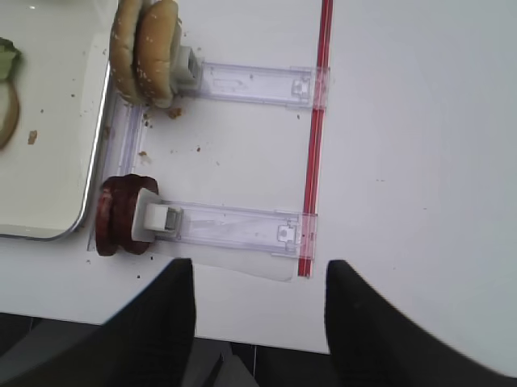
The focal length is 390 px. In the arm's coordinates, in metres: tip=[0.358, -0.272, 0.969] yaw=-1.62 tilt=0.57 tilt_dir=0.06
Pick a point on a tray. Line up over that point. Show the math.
Tray: pixel (61, 36)
Where the gripper would land: (276, 268)
Gap right in the picture ≈ -0.200 m
Gap up in the picture ≈ 0.211 m
Picture right, in the arm's axes = (cos(yaw), sin(yaw)) = (cos(-1.62), sin(-1.62)) = (-0.049, -0.999)
Picture up, in the arm's axes = (-sin(yaw), cos(yaw)) = (0.999, -0.049)
Move = gap right · picture right + gap up · picture up = -0.200 · (-0.049, -0.999) + 0.211 · (0.999, -0.049) = (0.221, 0.189) m
New position = tip + move = (0.358, -0.272) + (0.221, 0.189) = (0.579, -0.083) m
Length of the move = √(0.221² + 0.189²) = 0.291 m
Lined up before moving (within 0.02 m)? 0.291 ≥ 0.02, so no
